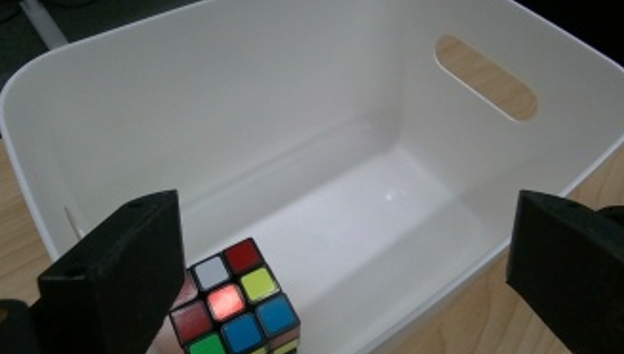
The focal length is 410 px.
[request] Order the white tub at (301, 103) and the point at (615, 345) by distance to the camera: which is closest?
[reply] That would be the point at (615, 345).
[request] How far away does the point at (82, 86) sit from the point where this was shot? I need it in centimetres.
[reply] I'd estimate 19.7 cm.
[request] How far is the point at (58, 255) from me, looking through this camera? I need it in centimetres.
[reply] It's about 11.8 cm away.
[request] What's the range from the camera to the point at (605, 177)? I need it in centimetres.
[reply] Maybe 37.1 cm.
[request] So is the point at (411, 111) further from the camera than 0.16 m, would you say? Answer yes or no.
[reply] Yes.
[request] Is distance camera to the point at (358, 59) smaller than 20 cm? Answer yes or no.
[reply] No.
